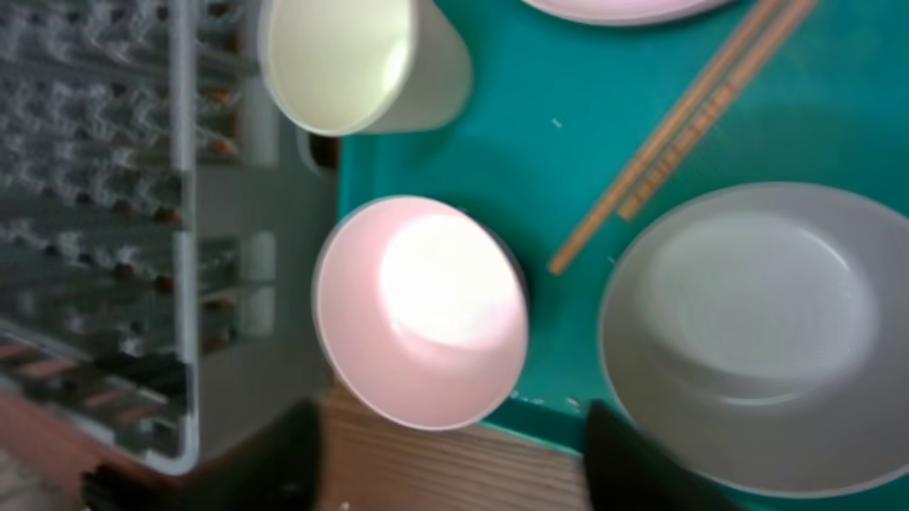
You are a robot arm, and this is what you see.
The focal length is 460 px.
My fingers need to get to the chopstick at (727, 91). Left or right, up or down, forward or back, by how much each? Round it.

right 12 cm / up 5 cm / forward 14 cm

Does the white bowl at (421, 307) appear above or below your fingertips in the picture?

above

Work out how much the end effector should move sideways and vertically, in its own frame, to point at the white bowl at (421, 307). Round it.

left 2 cm / down 7 cm

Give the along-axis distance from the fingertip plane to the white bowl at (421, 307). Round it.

around 17 cm

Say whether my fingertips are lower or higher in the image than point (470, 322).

lower

